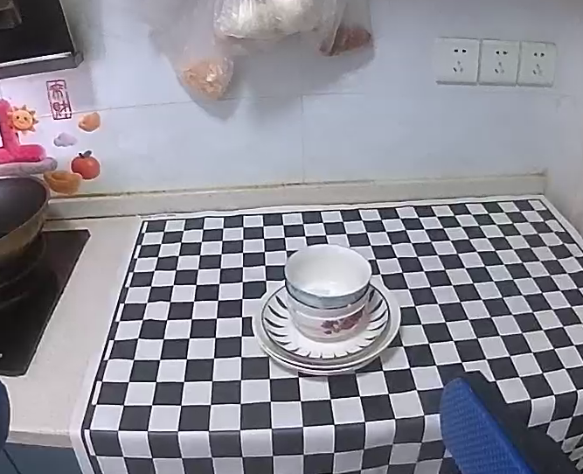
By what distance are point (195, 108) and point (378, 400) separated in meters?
0.655

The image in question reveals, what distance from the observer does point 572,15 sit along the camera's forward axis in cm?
95.6

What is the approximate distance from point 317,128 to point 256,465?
2.179ft

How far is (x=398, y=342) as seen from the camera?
792 millimetres

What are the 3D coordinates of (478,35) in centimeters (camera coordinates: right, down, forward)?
(38.4, -39.3, 97.6)

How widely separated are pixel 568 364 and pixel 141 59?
36.34 inches

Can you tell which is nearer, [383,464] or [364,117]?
[383,464]

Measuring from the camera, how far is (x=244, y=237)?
1032mm

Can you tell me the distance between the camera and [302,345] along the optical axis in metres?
0.731

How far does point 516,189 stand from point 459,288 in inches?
15.58

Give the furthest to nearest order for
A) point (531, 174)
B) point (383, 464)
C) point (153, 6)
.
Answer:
point (531, 174), point (153, 6), point (383, 464)

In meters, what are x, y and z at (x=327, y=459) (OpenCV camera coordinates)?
(0.054, 0.295, 0.672)

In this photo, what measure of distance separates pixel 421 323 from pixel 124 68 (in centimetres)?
71.5

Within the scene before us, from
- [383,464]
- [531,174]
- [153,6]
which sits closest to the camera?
[383,464]

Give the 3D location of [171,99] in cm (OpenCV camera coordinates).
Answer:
(-23.2, -27.1, 101.2)

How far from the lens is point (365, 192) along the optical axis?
3.729 feet

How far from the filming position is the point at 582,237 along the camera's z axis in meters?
1.081

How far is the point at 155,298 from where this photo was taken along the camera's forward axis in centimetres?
87.3

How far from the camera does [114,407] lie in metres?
0.671

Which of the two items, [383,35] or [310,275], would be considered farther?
[383,35]

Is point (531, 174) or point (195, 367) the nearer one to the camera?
point (195, 367)

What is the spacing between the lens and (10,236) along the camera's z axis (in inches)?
30.64

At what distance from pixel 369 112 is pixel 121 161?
52.1 cm
